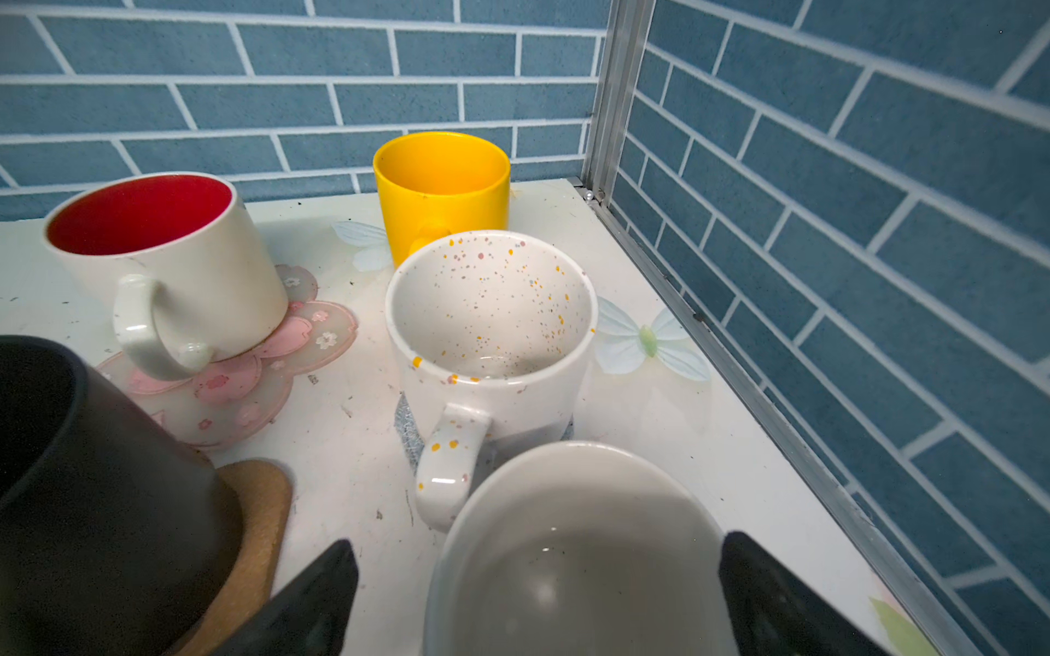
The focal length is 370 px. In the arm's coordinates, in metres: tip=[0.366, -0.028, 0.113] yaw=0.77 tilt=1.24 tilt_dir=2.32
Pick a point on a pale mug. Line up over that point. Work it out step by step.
Pale mug: at (574, 614)
Where the gripper would land: (515, 624)
Offset right in the image ≈ 0.026 m
Offset up in the image ≈ 0.004 m
Image right, in the arm's axes = (cos(yaw), sin(yaw)) = (cos(0.77), sin(0.77)) = (0.718, 0.696)
Image up, in the arm's axes = (-sin(yaw), cos(yaw)) = (-0.696, 0.718)
Move = offset right · image right + offset up · image up = 0.026 · (0.718, 0.696) + 0.004 · (-0.696, 0.718) = (0.016, 0.021) m
Goal = tip + move = (0.366, -0.028) + (0.016, 0.021) = (0.382, -0.007) m
Distance to move = √(0.016² + 0.021²) = 0.026 m
Lined up before the move (within 0.02 m)? 0.026 ≥ 0.02, so no
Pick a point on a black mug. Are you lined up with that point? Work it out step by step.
Black mug: at (103, 501)
Where the gripper would land: (515, 624)
Offset right in the image ≈ -0.125 m
Offset up in the image ≈ 0.013 m
Image right, in the arm's axes = (cos(yaw), sin(yaw)) = (cos(0.77), sin(0.77)) = (0.718, 0.696)
Image up, in the arm's axes = (-sin(yaw), cos(yaw)) = (-0.696, 0.718)
Move = offset right · image right + offset up · image up = -0.125 · (0.718, 0.696) + 0.013 · (-0.696, 0.718) = (-0.099, -0.078) m
Goal = tip + move = (0.366, -0.028) + (-0.099, -0.078) = (0.267, -0.106) m
Distance to move = √((-0.099)² + (-0.078)²) = 0.126 m
Lined up (within 0.02 m)? 0.126 ≥ 0.02, so no
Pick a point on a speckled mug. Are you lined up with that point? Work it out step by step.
Speckled mug: at (492, 319)
Where the gripper would land: (515, 624)
Offset right in the image ≈ -0.020 m
Offset up in the image ≈ 0.134 m
Image right, in the arm's axes = (cos(yaw), sin(yaw)) = (cos(0.77), sin(0.77)) = (0.718, 0.696)
Image up, in the arm's axes = (-sin(yaw), cos(yaw)) = (-0.696, 0.718)
Move = offset right · image right + offset up · image up = -0.020 · (0.718, 0.696) + 0.134 · (-0.696, 0.718) = (-0.108, 0.082) m
Goal = tip + move = (0.366, -0.028) + (-0.108, 0.082) = (0.258, 0.054) m
Distance to move = √((-0.108)² + 0.082²) = 0.136 m
Lined up (within 0.02 m)? 0.136 ≥ 0.02, so no
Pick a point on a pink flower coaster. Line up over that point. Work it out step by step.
Pink flower coaster: at (251, 376)
Where the gripper would land: (515, 624)
Offset right in the image ≈ -0.174 m
Offset up in the image ≈ 0.118 m
Image right, in the arm's axes = (cos(yaw), sin(yaw)) = (cos(0.77), sin(0.77)) = (0.718, 0.696)
Image up, in the arm's axes = (-sin(yaw), cos(yaw)) = (-0.696, 0.718)
Move = offset right · image right + offset up · image up = -0.174 · (0.718, 0.696) + 0.118 · (-0.696, 0.718) = (-0.207, -0.036) m
Goal = tip + move = (0.366, -0.028) + (-0.207, -0.036) = (0.159, -0.064) m
Distance to move = √((-0.207)² + (-0.036)²) = 0.210 m
Lined up before the move (within 0.02 m)? 0.210 ≥ 0.02, so no
